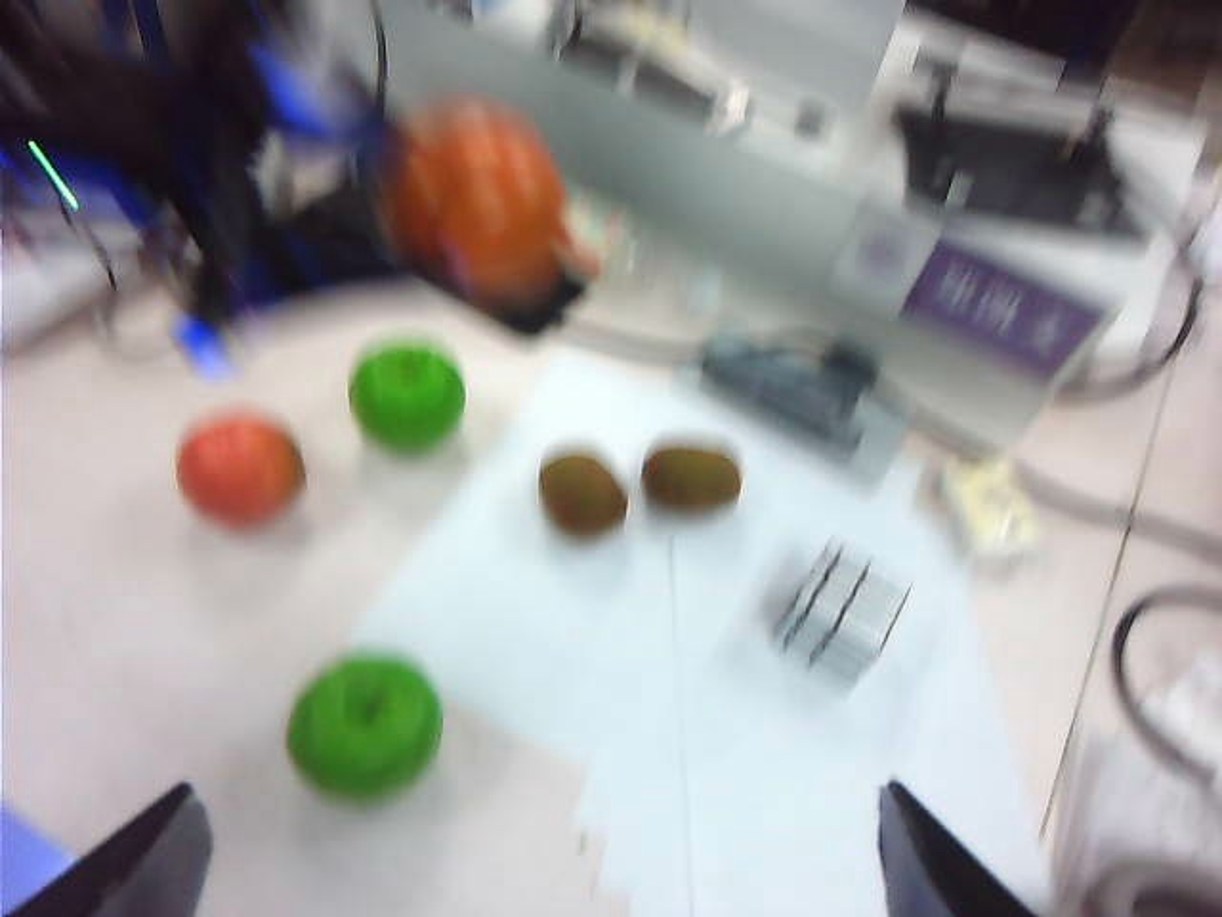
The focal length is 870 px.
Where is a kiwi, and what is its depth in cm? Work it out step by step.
Position in the image: (583, 497)
Opposite edges: (564, 456), (599, 534)
Size in pixels = sqrt((599 - 564)^2 + (534 - 456)^2) = 85 px
True size: about 5.8 cm
Depth = focal length * true size / size in pixels = 870 * 5.8 / 85 = 59.4 cm
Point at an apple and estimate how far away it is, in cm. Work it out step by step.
Position in the image: (367, 717)
Opposite edges: (316, 678), (415, 776)
Size in pixels = sqrt((415 - 316)^2 + (776 - 678)^2) = 139 px
True size: about 7.4 cm
Depth = focal length * true size / size in pixels = 870 * 7.4 / 139 = 46.3 cm
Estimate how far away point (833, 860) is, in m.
0.500
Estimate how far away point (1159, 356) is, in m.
0.800
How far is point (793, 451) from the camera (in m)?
0.678
